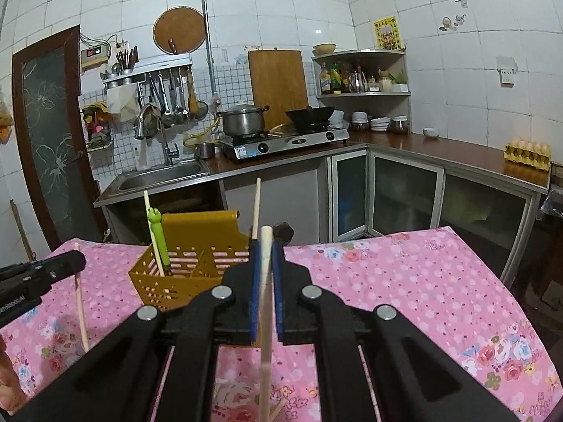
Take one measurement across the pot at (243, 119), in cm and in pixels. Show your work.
True size ≈ 18.3 cm
Edge pixels: (242, 104), (248, 136)
Apparent size = √((248 - 242)² + (136 - 104)²) = 33 px
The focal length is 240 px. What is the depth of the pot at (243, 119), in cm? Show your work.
Distance from the camera = focal length × true size / apparent size = 240 × 18.3 / 33 = 133.1 cm
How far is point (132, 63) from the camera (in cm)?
124.9
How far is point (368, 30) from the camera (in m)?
1.66
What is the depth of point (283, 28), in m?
1.59
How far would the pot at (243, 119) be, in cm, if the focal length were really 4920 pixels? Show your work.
Distance from the camera = focal length × true size / apparent size = 4920 × 18.3 / 33 = 2728.4 cm
